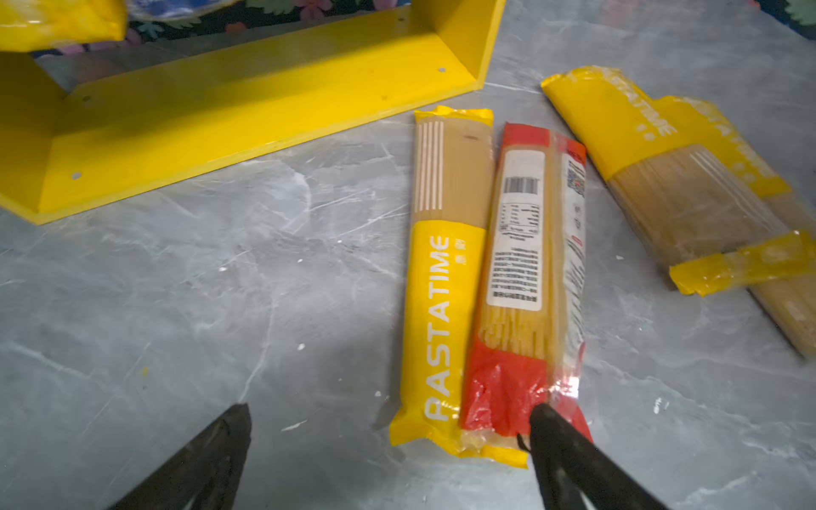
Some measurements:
[request] Gripper yanks the yellow pack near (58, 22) sideways, camera view: which way does it go, right or left?
[reply] right
[request] Rotate the picture 90 degrees clockwise: which edge, bottom or top, is the yellow pack now closer to?
[reply] top
